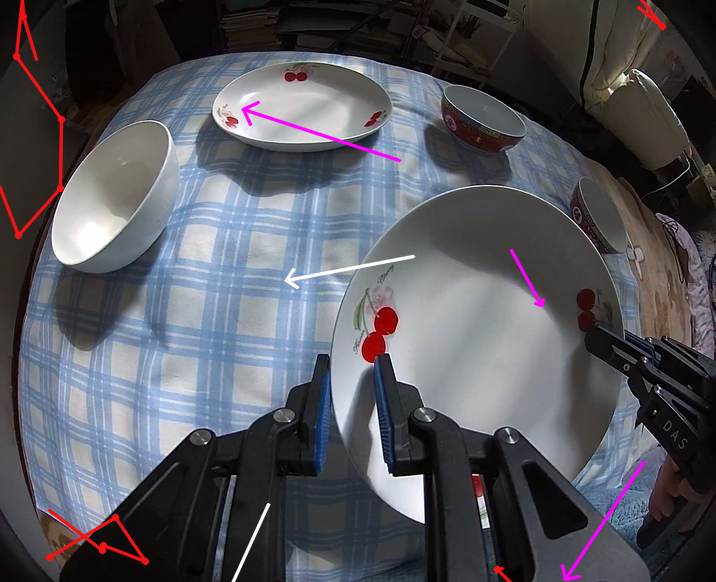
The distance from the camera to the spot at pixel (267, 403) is 177 mm.
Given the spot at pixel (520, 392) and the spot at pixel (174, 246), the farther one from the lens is the spot at pixel (174, 246).
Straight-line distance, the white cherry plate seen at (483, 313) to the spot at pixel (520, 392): 57 mm.
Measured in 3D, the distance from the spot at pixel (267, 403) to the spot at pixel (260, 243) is 119 mm.
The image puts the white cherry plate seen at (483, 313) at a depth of 148 mm.
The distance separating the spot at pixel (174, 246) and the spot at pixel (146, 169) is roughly 86 mm.
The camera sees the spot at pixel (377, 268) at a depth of 127 mm.
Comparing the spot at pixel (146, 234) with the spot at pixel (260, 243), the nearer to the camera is the spot at pixel (146, 234).
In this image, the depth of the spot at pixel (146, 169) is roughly 177 mm.
